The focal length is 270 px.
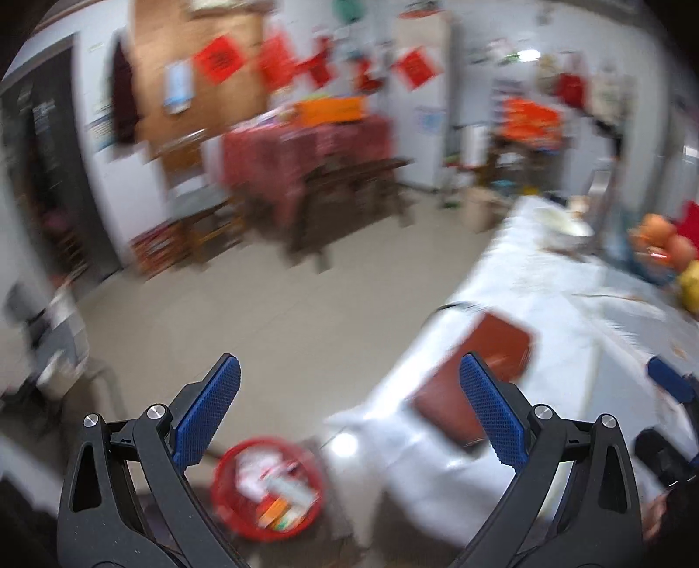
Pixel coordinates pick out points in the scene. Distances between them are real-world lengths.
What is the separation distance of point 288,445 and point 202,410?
1.511ft

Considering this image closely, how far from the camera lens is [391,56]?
6.097 feet

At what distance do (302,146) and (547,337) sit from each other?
128.4cm

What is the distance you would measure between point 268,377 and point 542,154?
2.275 metres

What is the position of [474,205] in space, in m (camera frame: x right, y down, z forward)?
(0.893, -0.534, 1.753)

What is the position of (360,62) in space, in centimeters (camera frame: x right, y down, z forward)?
(9.7, -223.1, 211.6)

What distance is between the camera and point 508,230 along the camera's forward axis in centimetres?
47.3

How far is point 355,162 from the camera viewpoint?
1562 mm

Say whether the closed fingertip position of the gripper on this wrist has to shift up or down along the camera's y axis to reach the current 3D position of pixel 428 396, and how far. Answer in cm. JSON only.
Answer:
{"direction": "down", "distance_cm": 6.4}

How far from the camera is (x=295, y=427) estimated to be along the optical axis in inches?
33.44

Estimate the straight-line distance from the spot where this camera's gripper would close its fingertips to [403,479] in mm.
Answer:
144

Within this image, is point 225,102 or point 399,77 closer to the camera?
point 225,102

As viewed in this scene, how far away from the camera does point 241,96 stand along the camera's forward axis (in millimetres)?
1591

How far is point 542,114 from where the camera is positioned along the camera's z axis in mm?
1296

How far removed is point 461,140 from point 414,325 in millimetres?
1954

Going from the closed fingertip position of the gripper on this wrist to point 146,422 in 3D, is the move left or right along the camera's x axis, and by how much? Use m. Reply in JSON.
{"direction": "left", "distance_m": 0.060}

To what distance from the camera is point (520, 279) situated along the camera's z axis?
35.7 centimetres

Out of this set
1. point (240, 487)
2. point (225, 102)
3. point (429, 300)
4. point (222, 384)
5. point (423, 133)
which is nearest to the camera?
point (222, 384)

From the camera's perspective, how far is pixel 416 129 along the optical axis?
215.8 centimetres

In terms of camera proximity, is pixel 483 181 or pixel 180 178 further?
pixel 483 181

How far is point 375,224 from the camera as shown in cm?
195.5

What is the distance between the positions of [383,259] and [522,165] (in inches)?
50.83

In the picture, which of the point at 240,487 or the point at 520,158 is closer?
the point at 240,487

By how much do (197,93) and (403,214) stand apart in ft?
5.861

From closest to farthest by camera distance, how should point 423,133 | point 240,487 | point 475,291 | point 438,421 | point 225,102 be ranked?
point 438,421 < point 475,291 < point 240,487 < point 225,102 < point 423,133

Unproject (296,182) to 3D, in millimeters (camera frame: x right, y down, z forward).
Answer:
(-272, -485, 1276)

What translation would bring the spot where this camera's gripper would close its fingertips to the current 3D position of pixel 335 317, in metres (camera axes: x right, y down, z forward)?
(-0.073, 0.150, 1.134)
